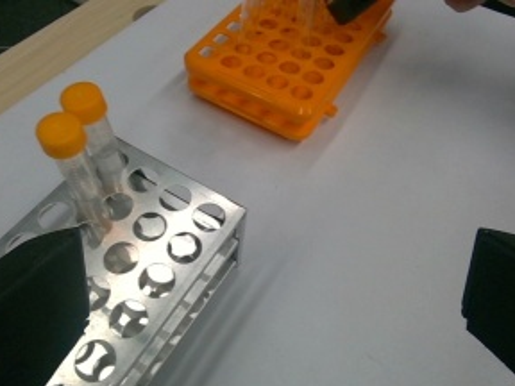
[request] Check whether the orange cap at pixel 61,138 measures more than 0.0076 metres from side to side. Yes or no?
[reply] Yes
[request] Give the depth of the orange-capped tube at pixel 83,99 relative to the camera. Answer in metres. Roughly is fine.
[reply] 0.19 metres
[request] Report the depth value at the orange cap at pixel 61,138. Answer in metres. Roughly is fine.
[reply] 0.18 metres
